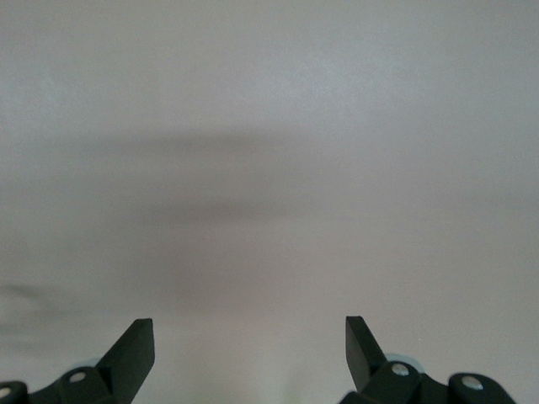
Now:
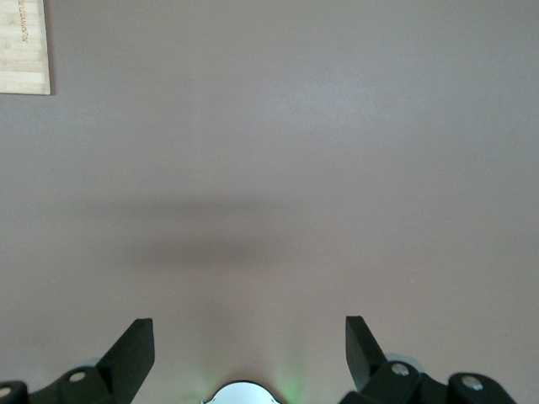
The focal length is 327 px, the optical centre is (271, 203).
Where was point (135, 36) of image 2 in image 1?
[88, 69]
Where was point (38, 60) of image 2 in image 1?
out of view
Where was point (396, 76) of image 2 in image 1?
[408, 115]
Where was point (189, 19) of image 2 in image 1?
[153, 48]
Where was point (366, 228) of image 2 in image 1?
[368, 285]
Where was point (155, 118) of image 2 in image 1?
[120, 166]
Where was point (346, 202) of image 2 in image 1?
[346, 258]
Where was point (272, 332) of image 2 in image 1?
[264, 390]
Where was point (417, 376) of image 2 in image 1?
on the gripper
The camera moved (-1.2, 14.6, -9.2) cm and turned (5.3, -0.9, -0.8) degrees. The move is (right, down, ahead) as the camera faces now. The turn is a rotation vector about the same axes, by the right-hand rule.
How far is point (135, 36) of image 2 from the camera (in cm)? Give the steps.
Same point in image 1: (88, 69)
Lens distortion: small
With the camera's turn undone = (88, 69) rotated by (-5.3, 0.9, 0.8) degrees = (102, 102)
Disparity in y = 102 - 36 = 66 px
Pixels from centre = 102 - 203 = -101 px
Depth = (focal length * move down - pixels from centre * move ahead) / disparity = (327 * 14.6 - (-101) * (-9.2)) / 66 = (4774.2 - 929.2) / 66 = 3845 / 66 = 58.3 cm
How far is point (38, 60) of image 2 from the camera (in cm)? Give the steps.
Same point in image 1: out of view, so can't triangulate
Depth by eye ≈ 58.7 cm
